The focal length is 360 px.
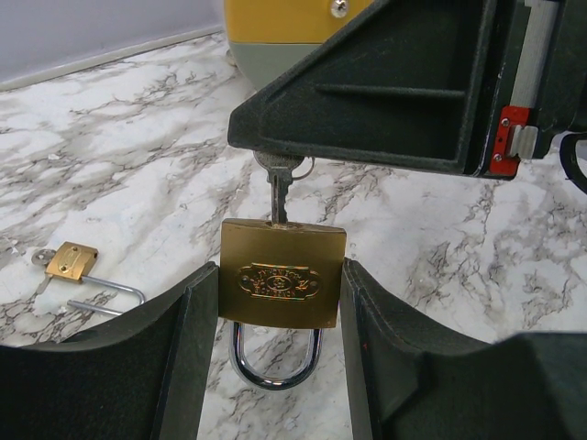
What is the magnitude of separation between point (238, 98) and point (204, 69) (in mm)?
90

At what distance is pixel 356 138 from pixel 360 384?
0.261ft

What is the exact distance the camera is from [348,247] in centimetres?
34.0

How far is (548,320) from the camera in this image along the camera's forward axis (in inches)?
12.44

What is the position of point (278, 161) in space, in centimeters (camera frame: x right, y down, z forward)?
(-0.7, -2.4, 13.8)

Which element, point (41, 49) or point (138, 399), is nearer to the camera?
point (138, 399)

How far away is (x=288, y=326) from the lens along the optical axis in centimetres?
13.9

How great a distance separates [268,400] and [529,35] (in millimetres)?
240

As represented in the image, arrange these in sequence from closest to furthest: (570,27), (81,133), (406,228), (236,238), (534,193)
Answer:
(570,27)
(236,238)
(406,228)
(81,133)
(534,193)

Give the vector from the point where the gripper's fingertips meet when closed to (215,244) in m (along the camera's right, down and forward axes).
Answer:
(-0.066, -0.001, 0.172)

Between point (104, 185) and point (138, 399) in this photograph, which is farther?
point (104, 185)

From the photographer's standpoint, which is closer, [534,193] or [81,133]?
[81,133]

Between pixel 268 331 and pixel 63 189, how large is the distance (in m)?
0.24

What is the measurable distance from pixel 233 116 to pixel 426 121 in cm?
6.7

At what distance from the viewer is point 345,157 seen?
12.4cm

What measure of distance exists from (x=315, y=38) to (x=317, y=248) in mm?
335

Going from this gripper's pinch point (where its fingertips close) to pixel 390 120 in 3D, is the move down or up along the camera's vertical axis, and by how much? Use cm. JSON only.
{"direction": "up", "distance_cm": 5.4}

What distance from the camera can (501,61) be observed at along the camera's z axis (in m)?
0.10

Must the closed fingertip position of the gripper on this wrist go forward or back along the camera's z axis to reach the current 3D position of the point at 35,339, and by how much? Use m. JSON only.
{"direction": "forward", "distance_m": 0.099}

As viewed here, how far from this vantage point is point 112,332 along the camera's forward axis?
0.250 ft

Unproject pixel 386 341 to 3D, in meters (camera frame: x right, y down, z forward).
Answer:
(0.020, 0.026, 0.079)

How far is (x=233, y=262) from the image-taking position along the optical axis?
0.14 metres

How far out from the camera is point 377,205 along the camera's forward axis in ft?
1.25

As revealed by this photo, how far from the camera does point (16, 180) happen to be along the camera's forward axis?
0.34 m

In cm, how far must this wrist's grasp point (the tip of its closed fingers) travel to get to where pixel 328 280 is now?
2.3

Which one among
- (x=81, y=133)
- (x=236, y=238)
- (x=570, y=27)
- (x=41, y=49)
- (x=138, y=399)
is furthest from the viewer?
(x=41, y=49)

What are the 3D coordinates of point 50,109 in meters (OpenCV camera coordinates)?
(-0.287, -0.134, 0.414)
